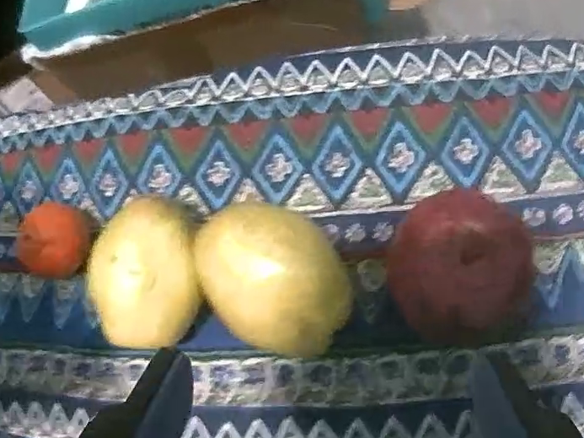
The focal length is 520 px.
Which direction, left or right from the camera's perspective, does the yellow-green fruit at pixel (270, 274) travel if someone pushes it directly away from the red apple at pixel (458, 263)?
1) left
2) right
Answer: 1
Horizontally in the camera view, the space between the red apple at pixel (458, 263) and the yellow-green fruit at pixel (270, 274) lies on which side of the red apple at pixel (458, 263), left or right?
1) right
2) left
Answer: 2
